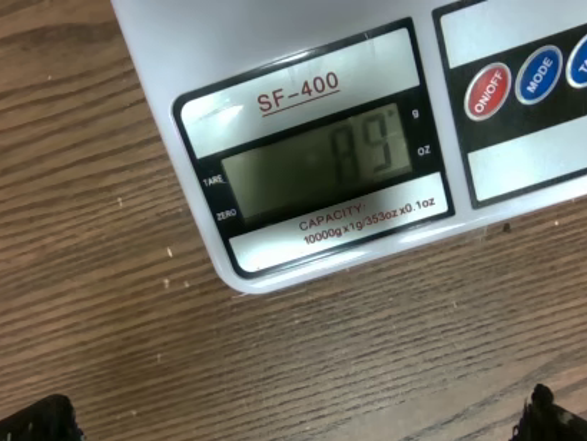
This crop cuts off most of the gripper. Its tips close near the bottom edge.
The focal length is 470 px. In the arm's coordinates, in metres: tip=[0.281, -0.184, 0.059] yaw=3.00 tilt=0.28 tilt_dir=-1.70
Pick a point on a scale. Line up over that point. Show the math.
Scale: pixel (380, 123)
Spot straight below the gripper: (305, 321)
Gap right in the picture ~ 0.021 m
Gap up in the picture ~ 0.065 m
Picture right, in the arm's axes = (cos(yaw), sin(yaw)) = (cos(3.00), sin(3.00)) = (-0.990, 0.141)
Picture up, in the arm's axes = (-sin(yaw), cos(yaw)) = (-0.141, -0.990)
Move = gap right * picture right + gap up * picture up = 0.021 * (-0.990, 0.141) + 0.065 * (-0.141, -0.990) = (-0.030, -0.061) m
New position = tip + move = (0.281, -0.184) + (-0.030, -0.061) = (0.251, -0.245) m
Length of the move = sqrt((-0.030)**2 + (-0.061)**2) = 0.068 m
Lined up to begin with (within 0.02 m)? 0.068 >= 0.02, so no
